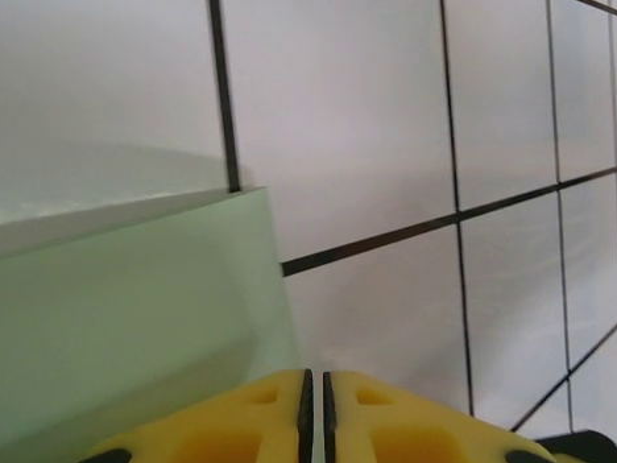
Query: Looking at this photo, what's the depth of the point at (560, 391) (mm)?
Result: 270
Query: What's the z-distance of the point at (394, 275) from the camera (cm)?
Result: 16.9
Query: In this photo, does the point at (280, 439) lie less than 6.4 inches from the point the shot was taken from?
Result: Yes
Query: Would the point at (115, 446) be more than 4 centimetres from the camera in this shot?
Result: Yes
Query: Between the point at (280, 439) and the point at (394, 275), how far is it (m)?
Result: 0.107
